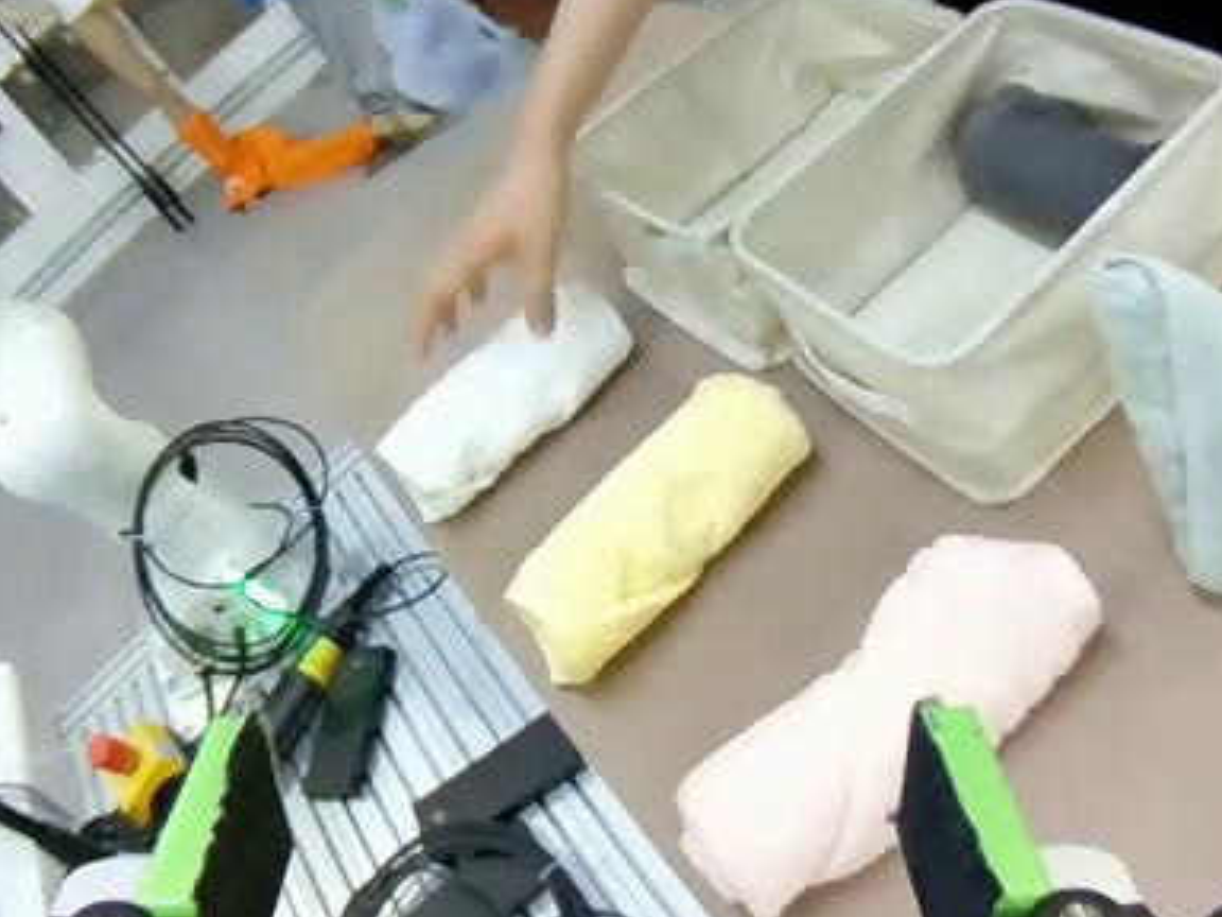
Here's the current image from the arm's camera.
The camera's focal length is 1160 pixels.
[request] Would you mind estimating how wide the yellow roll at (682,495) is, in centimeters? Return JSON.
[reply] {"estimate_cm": 8.5}
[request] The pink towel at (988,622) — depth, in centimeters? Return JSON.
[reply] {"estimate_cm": 54.6}
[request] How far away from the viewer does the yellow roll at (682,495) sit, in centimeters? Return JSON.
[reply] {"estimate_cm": 71.3}
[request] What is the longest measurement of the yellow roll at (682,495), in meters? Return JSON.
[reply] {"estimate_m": 0.214}
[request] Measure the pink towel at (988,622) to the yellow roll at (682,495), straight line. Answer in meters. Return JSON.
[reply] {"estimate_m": 0.225}
